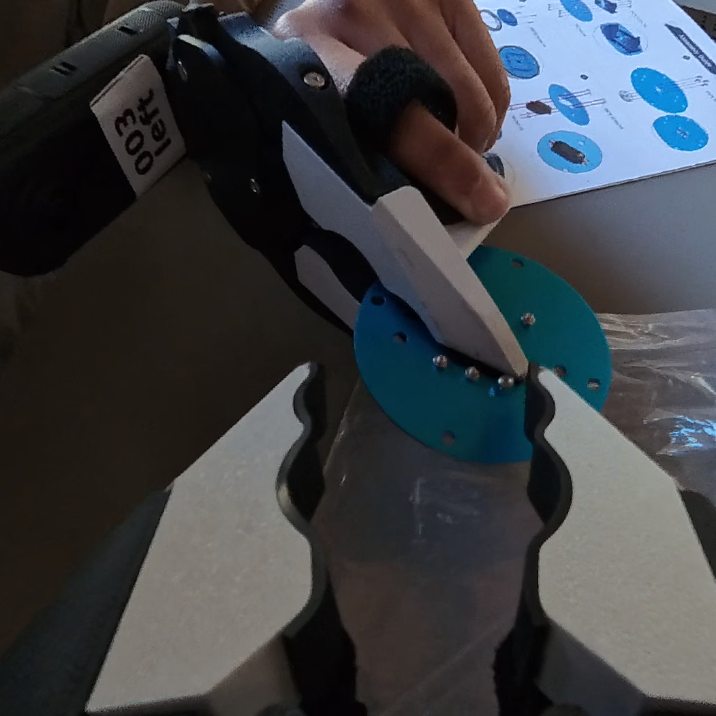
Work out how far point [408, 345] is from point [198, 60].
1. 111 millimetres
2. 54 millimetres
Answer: 1
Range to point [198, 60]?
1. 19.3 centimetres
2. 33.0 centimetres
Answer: 1
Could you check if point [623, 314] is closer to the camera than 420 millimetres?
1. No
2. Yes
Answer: 2
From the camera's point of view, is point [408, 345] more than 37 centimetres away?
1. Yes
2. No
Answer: 2
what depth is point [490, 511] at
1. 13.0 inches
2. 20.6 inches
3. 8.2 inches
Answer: 3
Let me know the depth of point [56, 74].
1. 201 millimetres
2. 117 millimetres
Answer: 1
